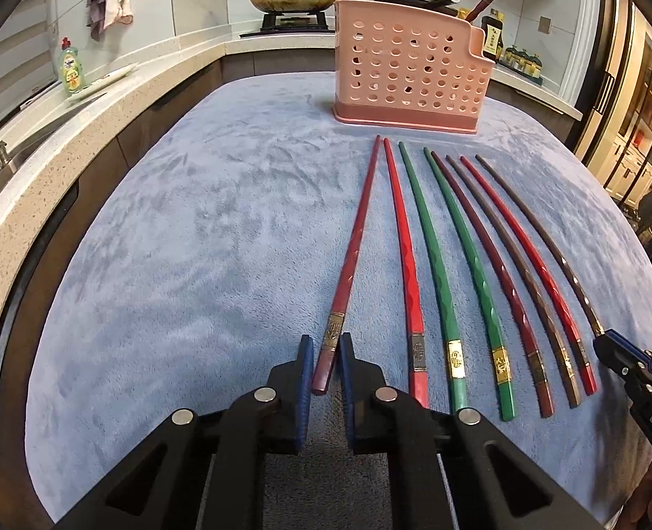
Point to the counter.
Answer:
(24, 170)

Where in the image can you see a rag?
[112,6]

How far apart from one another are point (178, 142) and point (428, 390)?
32.8 centimetres

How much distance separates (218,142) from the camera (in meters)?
0.247

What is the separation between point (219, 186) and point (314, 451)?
19.3cm

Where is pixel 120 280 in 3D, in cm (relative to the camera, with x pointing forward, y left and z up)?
(14.4, 13.8, -0.9)

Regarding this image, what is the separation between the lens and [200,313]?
0.436 ft

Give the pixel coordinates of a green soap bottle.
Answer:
(70, 67)

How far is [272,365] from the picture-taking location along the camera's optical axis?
0.118 m

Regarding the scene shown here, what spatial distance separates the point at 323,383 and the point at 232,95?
1.410 ft

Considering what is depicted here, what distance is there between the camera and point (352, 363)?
0.098 metres

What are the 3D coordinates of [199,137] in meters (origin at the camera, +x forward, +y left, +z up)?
(0.260, 0.143, 0.145)

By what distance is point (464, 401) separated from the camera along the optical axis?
0.343ft

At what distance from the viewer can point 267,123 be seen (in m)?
0.270

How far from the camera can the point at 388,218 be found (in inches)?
7.01

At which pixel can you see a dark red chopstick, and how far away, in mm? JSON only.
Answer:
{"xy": [354, 249], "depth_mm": 161}

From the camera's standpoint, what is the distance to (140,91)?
0.833 ft

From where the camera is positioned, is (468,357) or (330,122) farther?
(330,122)

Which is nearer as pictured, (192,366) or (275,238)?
(192,366)

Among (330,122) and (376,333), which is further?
(330,122)

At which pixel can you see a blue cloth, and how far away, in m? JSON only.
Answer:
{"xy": [191, 249], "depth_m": 0.159}

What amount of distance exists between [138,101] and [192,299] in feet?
1.070
